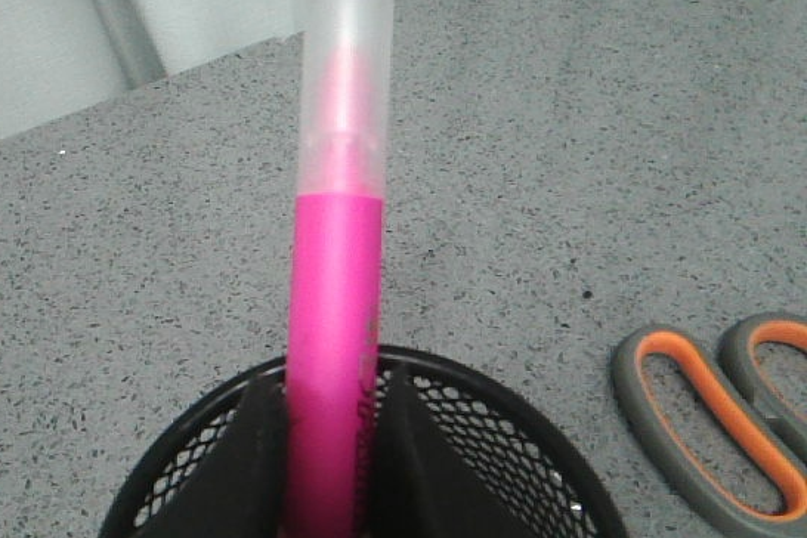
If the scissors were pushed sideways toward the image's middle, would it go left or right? left
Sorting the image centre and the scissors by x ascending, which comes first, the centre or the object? the centre
